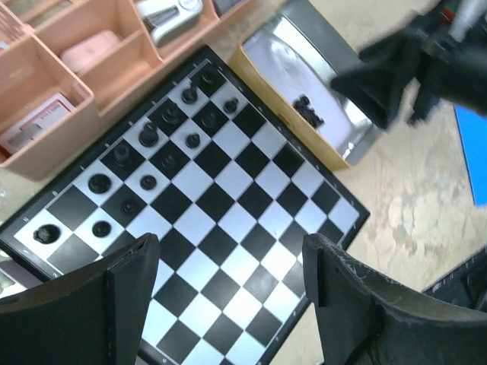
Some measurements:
Q: Along the tool's pointing axis, how far past the tip is the organizer located at 1,87?
A: 6.0 in
Q: Determine if the organizer located at 1,87 is positioned left of the end effector. (Y/N)
A: Y
Q: With 4 in more along my pointing direction, would I still be short of the board located at 230,190? (Y/N)
A: Y
Q: Do we move right or left to line up with the board located at 230,190?
A: left
